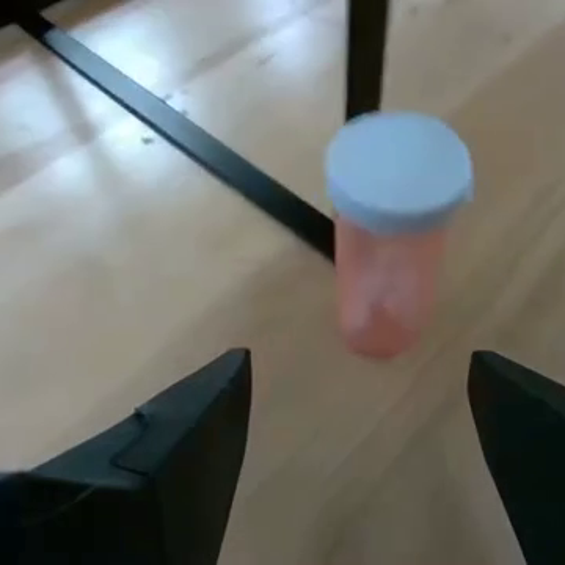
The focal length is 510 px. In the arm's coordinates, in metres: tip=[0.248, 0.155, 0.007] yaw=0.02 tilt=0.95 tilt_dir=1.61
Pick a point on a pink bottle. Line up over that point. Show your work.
Pink bottle: at (391, 236)
Where the gripper would land: (366, 410)
Offset right in the image ≈ 0.003 m
Offset up in the image ≈ 0.012 m
Image right, in the arm's axes = (cos(yaw), sin(yaw)) = (cos(0.02), sin(0.02)) = (1.000, 0.020)
Image up, in the arm's axes = (-sin(yaw), cos(yaw)) = (-0.020, 1.000)
Move = offset right × image right + offset up × image up = 0.003 × (1.000, 0.020) + 0.012 × (-0.020, 1.000) = (0.003, 0.012) m
New position = tip + move = (0.248, 0.155) + (0.003, 0.012) = (0.251, 0.167) m
Length of the move = √(0.003² + 0.012²) = 0.012 m
Lined up before the move (within 0.02 m)? 0.012 < 0.02, so yes
